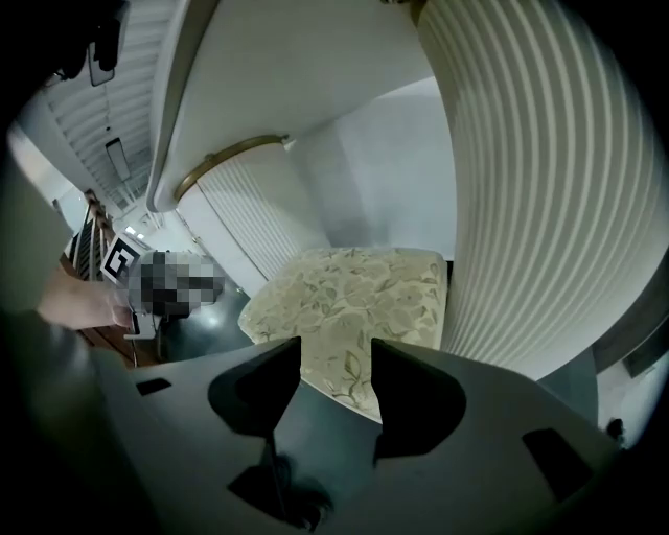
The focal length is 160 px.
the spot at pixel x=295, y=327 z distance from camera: 20.1 centimetres
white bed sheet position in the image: not visible
